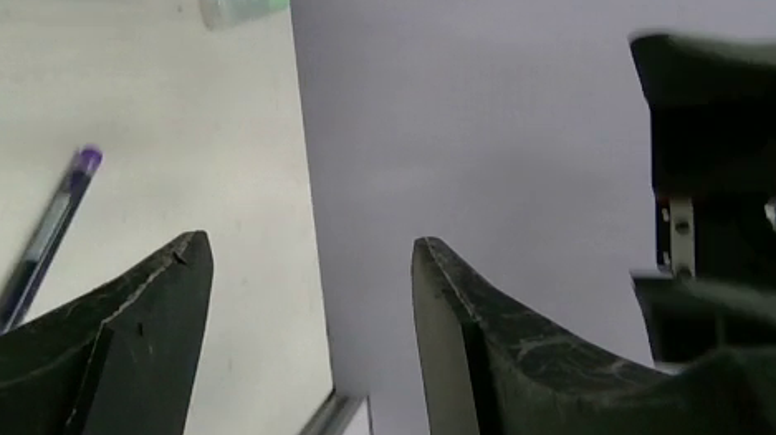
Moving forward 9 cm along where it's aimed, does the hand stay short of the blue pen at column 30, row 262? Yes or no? No
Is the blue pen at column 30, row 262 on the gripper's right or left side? Left
